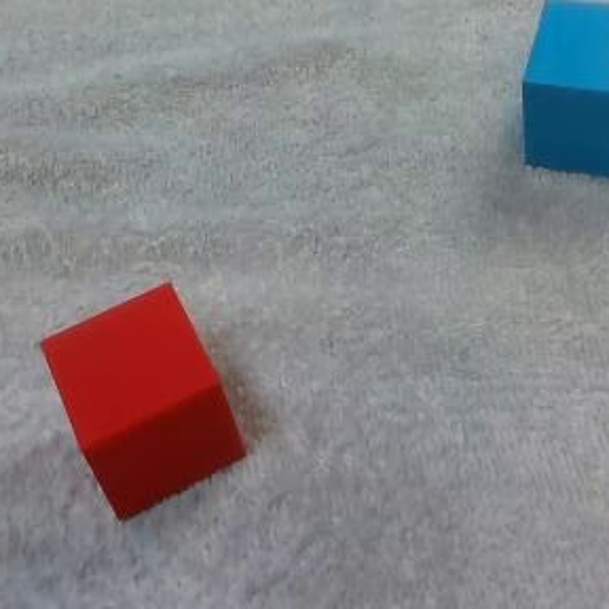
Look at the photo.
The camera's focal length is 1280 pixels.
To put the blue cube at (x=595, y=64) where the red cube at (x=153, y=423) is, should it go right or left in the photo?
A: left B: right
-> A
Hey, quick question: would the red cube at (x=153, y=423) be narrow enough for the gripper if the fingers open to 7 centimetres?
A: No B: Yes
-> B
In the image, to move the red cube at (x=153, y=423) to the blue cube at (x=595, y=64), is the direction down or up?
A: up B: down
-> A
